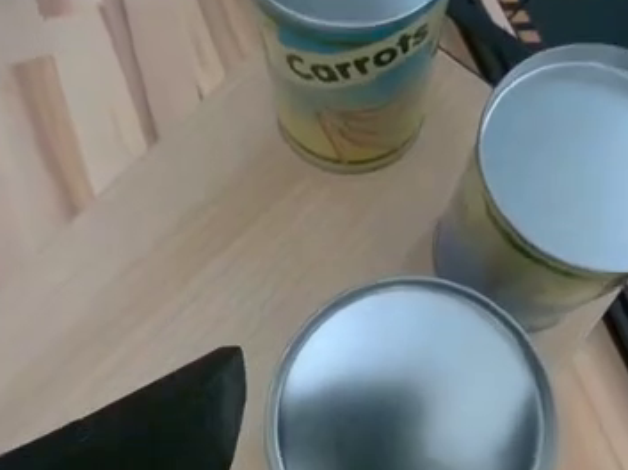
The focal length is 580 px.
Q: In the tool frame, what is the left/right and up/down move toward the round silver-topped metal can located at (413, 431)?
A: Left: 0.7 cm / down: 2.7 cm.
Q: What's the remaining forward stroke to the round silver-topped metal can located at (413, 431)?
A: Approximately 1.6 cm.
